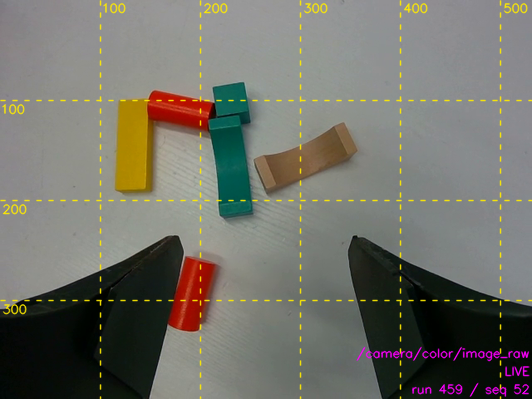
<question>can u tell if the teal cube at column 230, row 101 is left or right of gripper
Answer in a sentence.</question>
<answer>I'd say left.</answer>
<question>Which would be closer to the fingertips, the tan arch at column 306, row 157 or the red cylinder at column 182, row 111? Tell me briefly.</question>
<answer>The nearer one: the tan arch.</answer>
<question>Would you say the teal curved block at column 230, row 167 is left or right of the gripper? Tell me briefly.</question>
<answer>Left!</answer>
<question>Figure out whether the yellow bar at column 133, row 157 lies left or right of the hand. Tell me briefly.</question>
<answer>left</answer>
